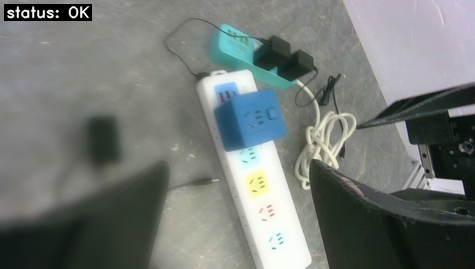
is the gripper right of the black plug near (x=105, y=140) yep
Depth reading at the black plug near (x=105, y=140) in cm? ~24.1 centimetres
